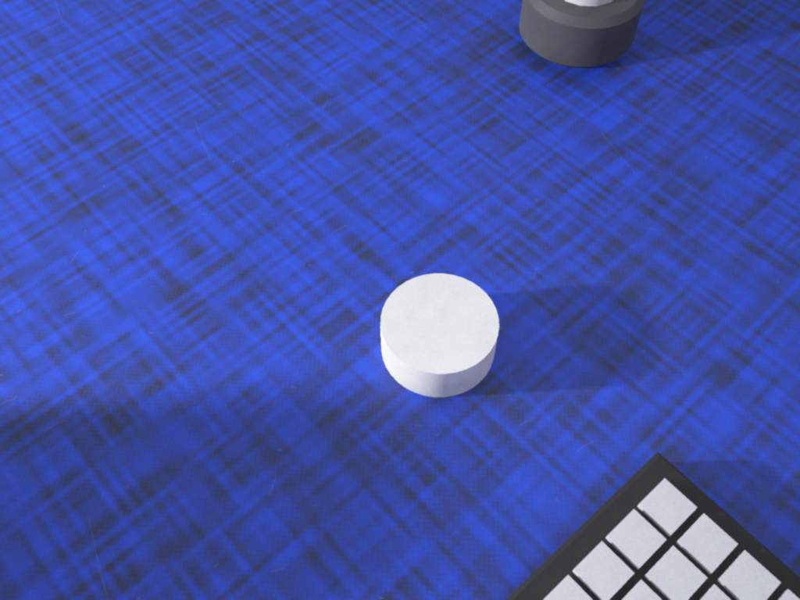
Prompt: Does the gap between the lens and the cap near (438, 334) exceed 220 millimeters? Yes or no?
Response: Yes

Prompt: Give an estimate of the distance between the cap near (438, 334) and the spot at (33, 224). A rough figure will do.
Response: ~222 millimeters

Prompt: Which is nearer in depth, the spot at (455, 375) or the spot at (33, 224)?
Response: The spot at (455, 375)

